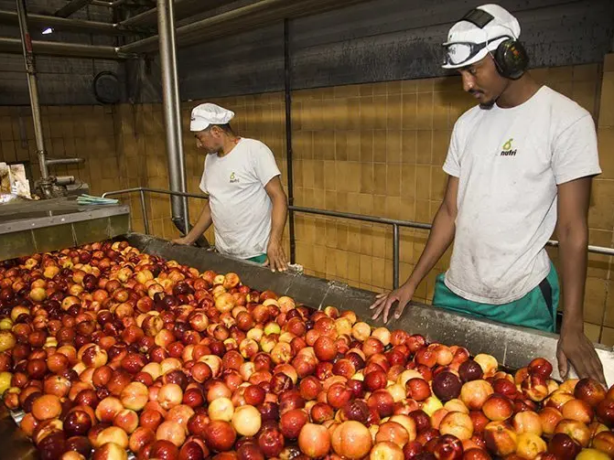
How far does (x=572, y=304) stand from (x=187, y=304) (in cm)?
199

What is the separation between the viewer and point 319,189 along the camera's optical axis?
600 centimetres

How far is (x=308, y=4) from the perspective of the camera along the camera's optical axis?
4.22m

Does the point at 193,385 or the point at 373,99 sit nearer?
the point at 193,385

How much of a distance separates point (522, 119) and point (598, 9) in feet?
7.84

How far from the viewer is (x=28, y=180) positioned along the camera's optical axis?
725 centimetres

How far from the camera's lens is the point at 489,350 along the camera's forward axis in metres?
1.97

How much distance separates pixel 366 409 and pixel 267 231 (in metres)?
2.15

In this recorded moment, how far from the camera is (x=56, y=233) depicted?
129 inches

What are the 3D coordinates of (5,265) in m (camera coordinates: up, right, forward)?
(-0.29, -2.41, 3.52)

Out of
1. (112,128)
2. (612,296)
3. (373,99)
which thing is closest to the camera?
(612,296)

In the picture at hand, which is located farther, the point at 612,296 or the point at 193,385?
the point at 612,296

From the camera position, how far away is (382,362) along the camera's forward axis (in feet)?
6.48

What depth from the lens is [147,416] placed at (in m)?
1.72

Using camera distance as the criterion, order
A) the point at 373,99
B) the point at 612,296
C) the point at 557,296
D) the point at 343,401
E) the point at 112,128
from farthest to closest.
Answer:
the point at 112,128 → the point at 373,99 → the point at 612,296 → the point at 557,296 → the point at 343,401

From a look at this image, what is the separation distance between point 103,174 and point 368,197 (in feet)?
17.5

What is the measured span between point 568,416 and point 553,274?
793mm

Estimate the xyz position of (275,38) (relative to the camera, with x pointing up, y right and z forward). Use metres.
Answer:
(2.59, -0.42, 6.01)

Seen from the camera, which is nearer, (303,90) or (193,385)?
(193,385)

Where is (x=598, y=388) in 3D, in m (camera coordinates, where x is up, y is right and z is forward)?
(-0.57, 1.04, 1.61)

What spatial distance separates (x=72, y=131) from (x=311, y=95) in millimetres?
4622

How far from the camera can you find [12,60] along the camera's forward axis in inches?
277

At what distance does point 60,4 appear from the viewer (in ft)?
23.9
